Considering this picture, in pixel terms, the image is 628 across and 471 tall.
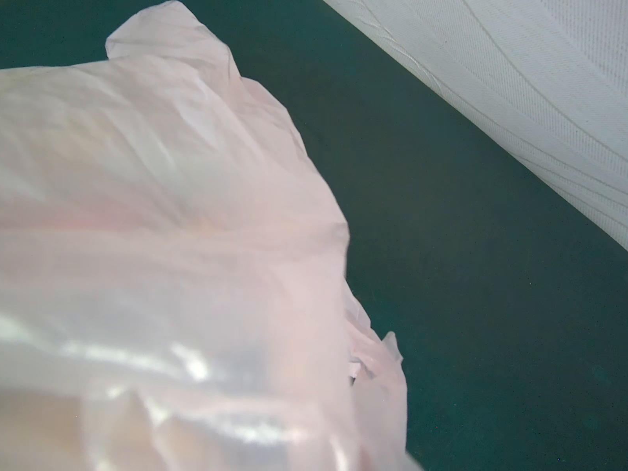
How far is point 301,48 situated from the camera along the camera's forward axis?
0.371m

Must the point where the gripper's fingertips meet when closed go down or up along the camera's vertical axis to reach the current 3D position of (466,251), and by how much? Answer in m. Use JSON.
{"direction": "up", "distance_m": 0.032}

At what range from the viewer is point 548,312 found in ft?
0.906

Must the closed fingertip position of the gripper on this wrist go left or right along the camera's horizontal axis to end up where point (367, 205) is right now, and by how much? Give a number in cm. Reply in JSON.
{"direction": "right", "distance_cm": 6.2}

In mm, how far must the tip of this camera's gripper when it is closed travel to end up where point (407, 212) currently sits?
244

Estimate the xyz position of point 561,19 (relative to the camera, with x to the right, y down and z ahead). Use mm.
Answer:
(226, -186, 235)

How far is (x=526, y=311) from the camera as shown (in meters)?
0.275

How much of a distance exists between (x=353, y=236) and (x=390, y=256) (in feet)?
0.145

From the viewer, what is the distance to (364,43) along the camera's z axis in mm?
381

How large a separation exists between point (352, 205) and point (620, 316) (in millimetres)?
301

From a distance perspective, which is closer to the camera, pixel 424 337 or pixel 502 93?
pixel 424 337

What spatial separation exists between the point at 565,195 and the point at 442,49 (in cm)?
22.5

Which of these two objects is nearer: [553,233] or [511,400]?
[511,400]

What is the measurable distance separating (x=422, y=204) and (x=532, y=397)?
0.201m

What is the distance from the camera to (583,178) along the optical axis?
29.3 centimetres

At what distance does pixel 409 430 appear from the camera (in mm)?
240

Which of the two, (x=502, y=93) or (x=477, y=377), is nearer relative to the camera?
(x=477, y=377)

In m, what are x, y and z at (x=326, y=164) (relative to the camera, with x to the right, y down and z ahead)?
(0.016, -0.080, 0.315)

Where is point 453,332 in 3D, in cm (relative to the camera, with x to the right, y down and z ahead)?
(14.0, 9.0, 26.6)

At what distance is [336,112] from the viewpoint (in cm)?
34.0

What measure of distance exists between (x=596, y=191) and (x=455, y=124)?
16.5 cm

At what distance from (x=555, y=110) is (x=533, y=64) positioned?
0.172 ft

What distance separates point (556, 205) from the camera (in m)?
0.314

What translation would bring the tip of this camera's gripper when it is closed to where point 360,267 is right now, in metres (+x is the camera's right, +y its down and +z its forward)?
(0.050, -0.017, 0.185)

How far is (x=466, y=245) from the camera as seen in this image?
29.4 cm
